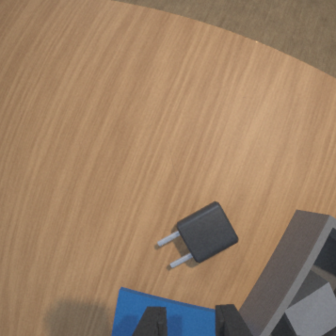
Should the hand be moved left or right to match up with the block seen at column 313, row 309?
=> Right.
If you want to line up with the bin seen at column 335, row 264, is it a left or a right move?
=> Right.
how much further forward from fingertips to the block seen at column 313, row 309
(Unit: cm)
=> Roughly 5.4 cm.
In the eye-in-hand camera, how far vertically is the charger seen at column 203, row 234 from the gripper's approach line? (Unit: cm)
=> Up: 3.1 cm.
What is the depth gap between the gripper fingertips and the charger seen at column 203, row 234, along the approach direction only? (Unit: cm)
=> Roughly 7.4 cm.
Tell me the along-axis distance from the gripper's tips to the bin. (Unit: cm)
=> Roughly 9.1 cm.
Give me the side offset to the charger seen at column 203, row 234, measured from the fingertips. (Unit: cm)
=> Right: 1.0 cm.
